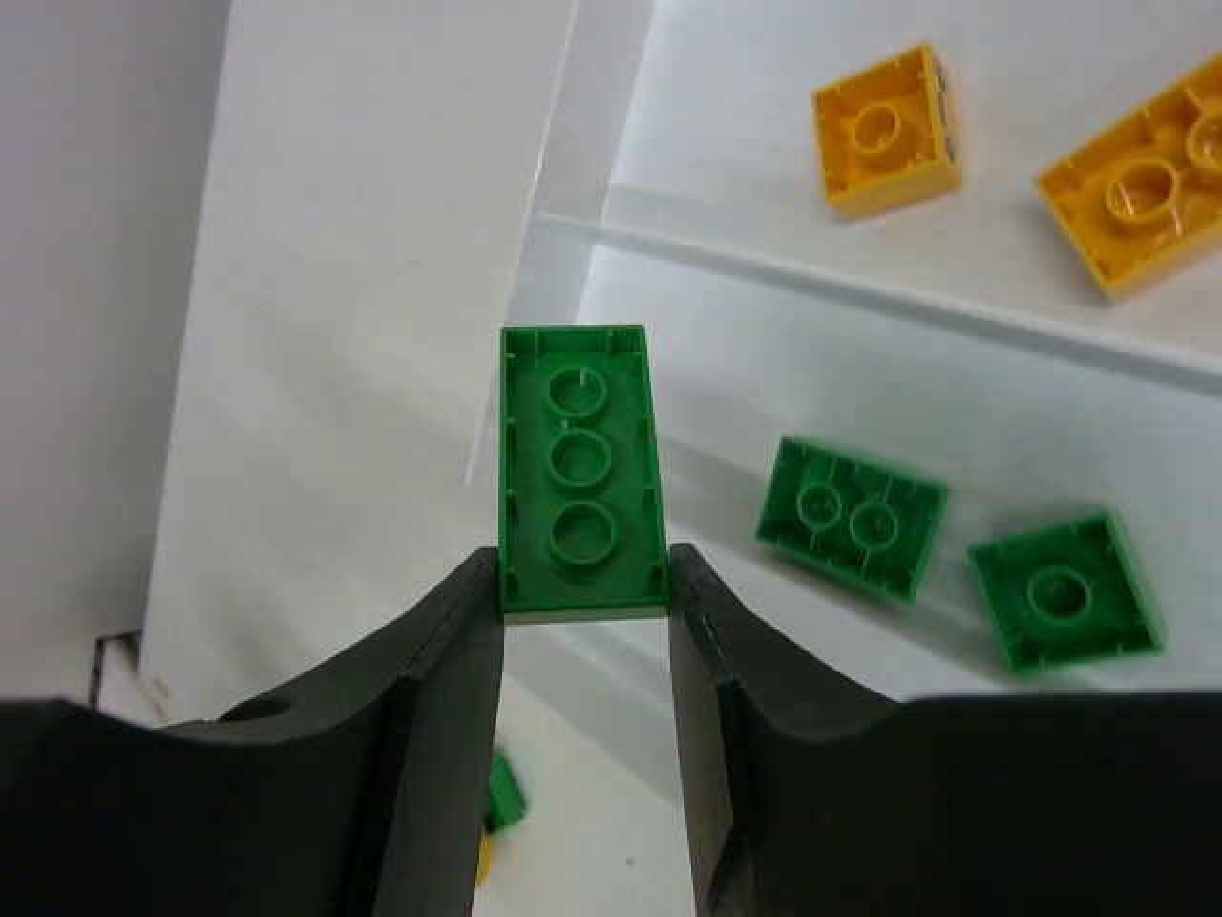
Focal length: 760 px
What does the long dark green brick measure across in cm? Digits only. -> 3.1
